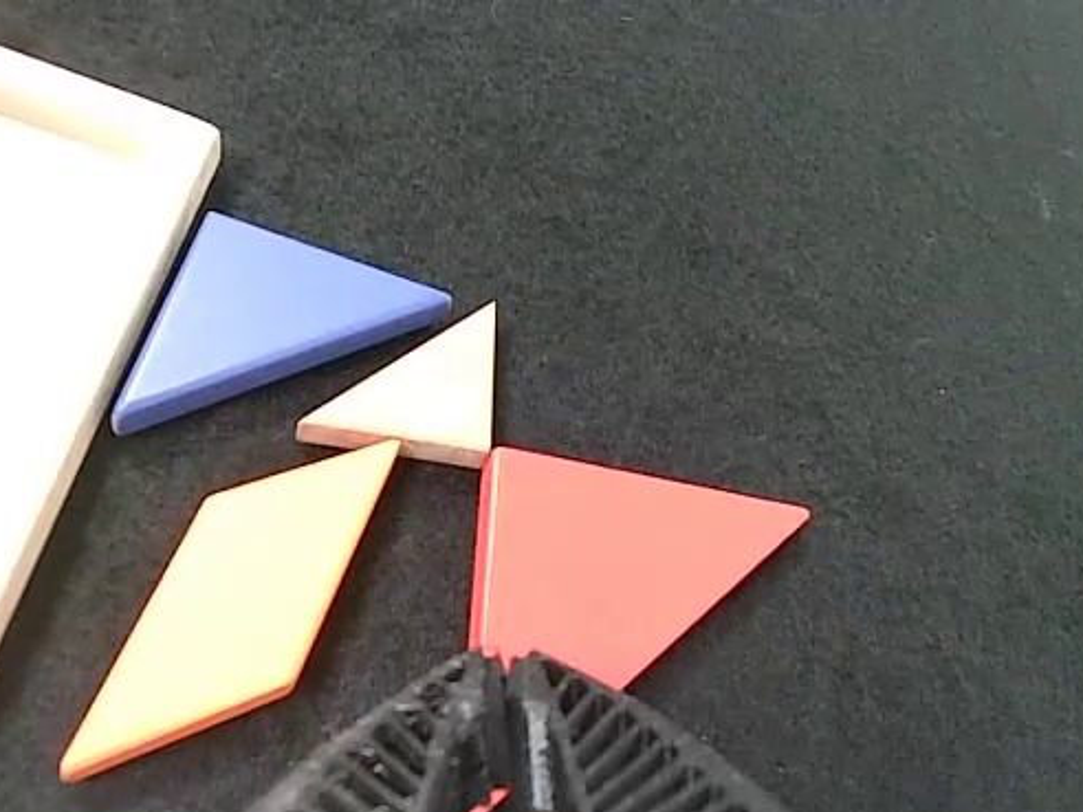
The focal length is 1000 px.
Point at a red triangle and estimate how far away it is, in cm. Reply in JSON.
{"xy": [597, 560], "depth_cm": 17.9}
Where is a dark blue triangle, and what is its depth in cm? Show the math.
Position in the image: (258, 322)
Opposite edges: (228, 216), (287, 377)
Apparent size = sqrt((287 - 228)^2 + (377 - 216)^2) = 171 px
Physical size ≈ 3.2 cm
Depth = focal length * physical size / apparent size = 1000 * 3.2 / 171 = 18.7 cm
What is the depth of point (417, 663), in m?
0.168
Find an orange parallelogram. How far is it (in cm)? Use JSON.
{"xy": [236, 606], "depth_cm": 15.7}
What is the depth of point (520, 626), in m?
0.170
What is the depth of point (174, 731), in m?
0.147
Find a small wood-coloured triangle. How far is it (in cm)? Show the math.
Position in the image: (423, 399)
Opposite edges: (390, 363), (454, 466)
Apparent size = sqrt((454 - 390)^2 + (466 - 363)^2) = 121 px
Physical size ≈ 2.2 cm
Depth = focal length * physical size / apparent size = 1000 * 2.2 / 121 = 18.2 cm
